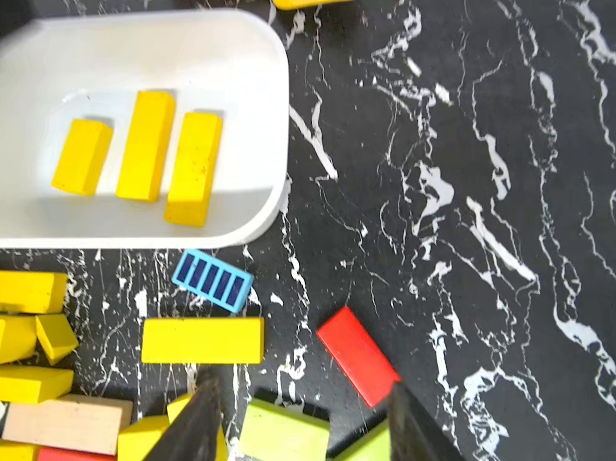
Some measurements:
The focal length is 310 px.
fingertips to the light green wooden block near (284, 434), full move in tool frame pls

left by 1.5 cm; down by 13.3 cm; forward by 6.9 cm

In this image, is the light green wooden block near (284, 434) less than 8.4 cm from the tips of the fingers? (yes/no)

no

